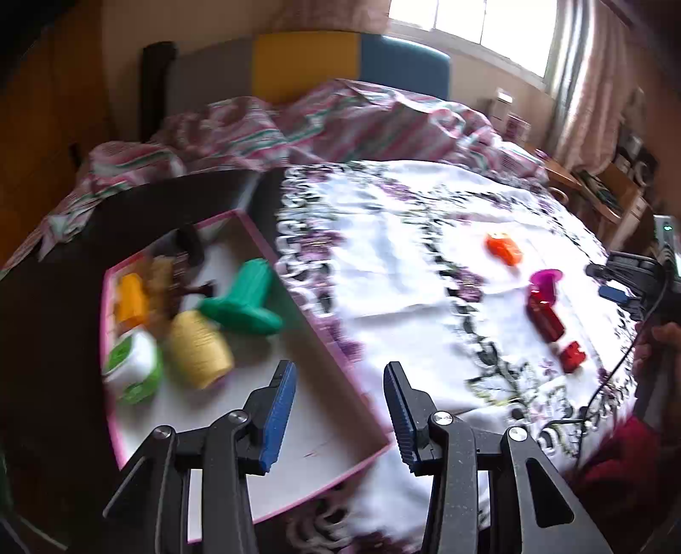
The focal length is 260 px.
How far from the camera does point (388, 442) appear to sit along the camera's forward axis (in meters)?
0.147

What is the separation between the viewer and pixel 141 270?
24.3 cm

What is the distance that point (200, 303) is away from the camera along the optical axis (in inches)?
8.14

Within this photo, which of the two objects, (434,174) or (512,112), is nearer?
(434,174)

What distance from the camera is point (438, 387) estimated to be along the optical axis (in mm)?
205

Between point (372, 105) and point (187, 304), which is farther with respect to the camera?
point (372, 105)

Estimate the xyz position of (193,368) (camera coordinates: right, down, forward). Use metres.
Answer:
(-0.111, 0.054, 0.173)

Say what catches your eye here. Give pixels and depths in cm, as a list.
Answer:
- pink-rimmed tray (305, 390): 19.4 cm

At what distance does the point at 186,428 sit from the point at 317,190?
36.2cm

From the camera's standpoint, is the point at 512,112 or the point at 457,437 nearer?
the point at 457,437

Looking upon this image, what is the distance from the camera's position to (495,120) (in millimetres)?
808

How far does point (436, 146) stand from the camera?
52.3 centimetres

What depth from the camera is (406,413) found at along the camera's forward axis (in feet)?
0.265

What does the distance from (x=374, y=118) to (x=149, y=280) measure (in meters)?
0.623

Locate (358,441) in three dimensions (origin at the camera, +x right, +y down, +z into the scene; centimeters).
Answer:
(1.5, 10.5, 17.1)

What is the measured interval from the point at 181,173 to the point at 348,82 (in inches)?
22.49

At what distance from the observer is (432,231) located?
348 mm

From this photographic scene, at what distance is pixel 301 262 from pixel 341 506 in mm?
238
